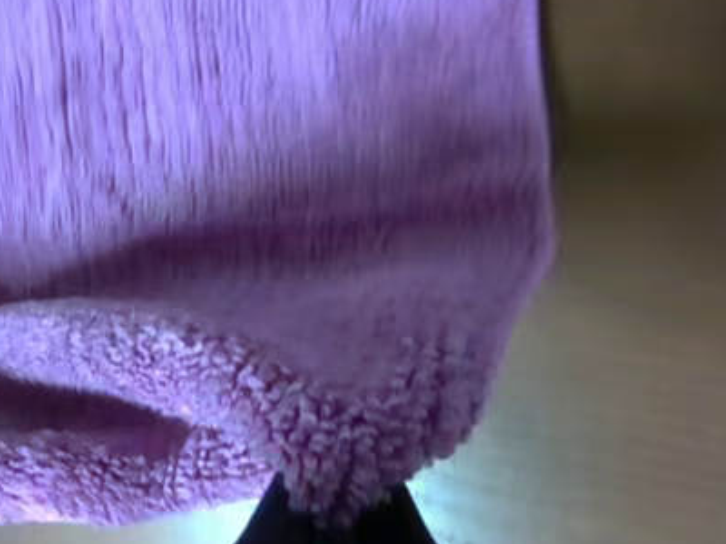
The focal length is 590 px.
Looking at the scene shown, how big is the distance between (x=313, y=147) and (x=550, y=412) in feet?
0.334

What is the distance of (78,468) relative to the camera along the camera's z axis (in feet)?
0.494

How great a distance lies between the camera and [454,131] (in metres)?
0.165

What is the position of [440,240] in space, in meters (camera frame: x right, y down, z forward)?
(0.021, -0.009, 0.164)

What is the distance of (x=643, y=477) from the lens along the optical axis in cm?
16.4

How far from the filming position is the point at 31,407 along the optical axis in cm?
16.5

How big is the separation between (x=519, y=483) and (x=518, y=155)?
0.093 m

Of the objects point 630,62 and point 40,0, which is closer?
point 630,62

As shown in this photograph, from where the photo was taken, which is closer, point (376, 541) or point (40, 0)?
point (376, 541)

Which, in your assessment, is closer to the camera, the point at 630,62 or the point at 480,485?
the point at 630,62

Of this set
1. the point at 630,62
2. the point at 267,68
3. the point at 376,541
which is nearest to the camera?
the point at 376,541

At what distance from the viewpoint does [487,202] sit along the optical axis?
16.4 cm

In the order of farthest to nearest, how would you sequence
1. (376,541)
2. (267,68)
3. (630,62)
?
(267,68)
(630,62)
(376,541)

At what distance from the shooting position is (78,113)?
0.619 feet

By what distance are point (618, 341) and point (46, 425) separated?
0.159m

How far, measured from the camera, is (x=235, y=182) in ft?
0.588

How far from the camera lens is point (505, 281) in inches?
6.30

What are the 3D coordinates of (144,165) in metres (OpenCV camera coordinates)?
(-0.070, -0.034, 0.185)

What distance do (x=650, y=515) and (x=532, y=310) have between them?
0.064 m

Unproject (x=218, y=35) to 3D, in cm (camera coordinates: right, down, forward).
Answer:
(-4.4, -7.2, 17.5)

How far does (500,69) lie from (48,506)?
0.170 metres

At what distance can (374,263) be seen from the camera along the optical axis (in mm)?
162

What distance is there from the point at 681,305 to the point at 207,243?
13.4 centimetres
